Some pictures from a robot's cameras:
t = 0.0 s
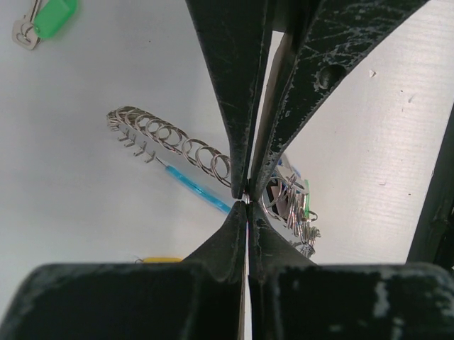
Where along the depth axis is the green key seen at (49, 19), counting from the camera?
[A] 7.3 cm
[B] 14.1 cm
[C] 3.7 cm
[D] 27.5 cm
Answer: D
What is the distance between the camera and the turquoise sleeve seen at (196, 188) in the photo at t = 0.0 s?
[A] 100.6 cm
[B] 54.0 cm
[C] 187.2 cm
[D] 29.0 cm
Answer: D
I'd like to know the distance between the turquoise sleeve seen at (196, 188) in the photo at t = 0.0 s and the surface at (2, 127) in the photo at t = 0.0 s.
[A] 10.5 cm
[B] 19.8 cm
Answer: B
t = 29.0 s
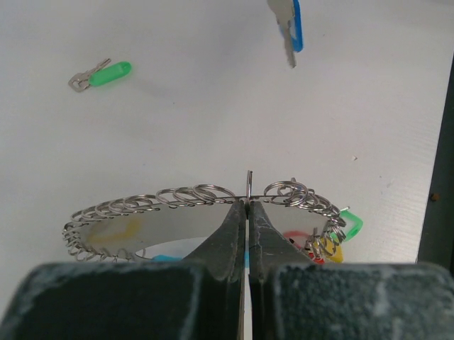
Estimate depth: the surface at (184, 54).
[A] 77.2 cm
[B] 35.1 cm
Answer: B
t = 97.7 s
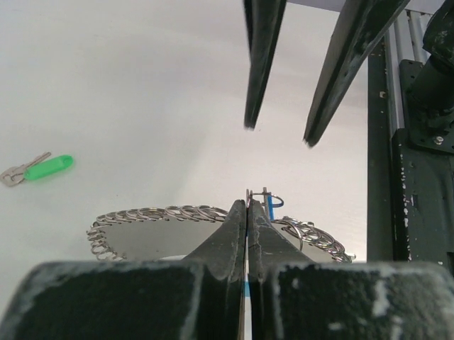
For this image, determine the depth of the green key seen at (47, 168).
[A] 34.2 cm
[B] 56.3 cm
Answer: A
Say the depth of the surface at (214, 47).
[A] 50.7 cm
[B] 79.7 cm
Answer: A
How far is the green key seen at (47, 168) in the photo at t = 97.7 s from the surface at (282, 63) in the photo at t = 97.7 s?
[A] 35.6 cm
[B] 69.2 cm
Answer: A
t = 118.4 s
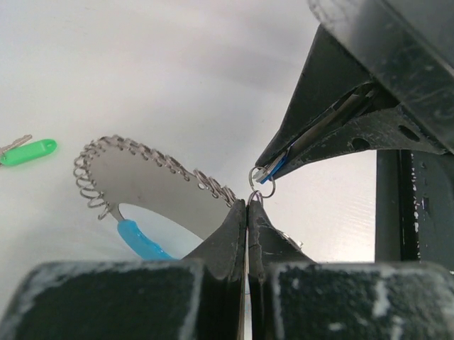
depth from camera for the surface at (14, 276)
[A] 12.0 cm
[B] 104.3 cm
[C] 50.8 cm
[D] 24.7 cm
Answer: D
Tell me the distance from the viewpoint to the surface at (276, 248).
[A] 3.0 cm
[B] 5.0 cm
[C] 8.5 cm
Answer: C
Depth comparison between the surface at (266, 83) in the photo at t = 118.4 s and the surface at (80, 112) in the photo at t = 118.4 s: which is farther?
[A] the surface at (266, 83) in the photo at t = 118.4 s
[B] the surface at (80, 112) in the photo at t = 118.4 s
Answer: A
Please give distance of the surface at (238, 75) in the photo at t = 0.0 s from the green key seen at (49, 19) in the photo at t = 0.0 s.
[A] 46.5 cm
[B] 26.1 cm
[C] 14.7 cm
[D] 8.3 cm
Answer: B
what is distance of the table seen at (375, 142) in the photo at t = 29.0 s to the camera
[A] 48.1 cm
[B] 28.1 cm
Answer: B
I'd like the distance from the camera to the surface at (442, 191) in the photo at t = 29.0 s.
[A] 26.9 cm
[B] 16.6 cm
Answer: A
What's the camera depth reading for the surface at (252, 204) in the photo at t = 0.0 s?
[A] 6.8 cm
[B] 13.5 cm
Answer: B
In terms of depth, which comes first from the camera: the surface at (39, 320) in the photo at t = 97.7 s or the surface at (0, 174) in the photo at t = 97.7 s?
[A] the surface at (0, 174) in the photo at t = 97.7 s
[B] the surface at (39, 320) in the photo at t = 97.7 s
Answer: B
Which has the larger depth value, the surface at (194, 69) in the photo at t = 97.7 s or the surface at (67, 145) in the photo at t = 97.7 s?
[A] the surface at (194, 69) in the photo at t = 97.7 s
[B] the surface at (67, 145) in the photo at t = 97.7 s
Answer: A
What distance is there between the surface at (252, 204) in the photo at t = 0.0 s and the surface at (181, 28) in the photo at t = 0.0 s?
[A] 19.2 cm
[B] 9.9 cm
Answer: A
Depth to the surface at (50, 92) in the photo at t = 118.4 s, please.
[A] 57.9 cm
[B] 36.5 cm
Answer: B
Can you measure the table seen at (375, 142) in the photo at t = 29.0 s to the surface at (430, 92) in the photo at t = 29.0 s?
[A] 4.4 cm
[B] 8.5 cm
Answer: B
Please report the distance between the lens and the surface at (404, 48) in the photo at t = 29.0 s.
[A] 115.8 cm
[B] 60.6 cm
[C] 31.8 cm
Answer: C
